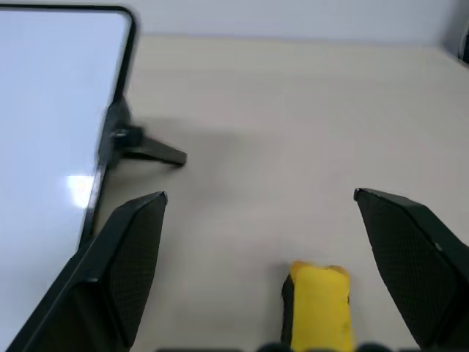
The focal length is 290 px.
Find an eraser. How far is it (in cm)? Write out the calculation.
Location: (319, 304)
Endpoints: (283, 306), (349, 306)
Size in the image = 349 − 283 = 66 px
Real size ≈ 3.8 cm
Distance = focal length × real size / size in the image = 290 × 3.8 / 66 = 16.7 cm
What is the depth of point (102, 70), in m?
0.179
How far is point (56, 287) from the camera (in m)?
0.058
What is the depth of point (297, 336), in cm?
15.4
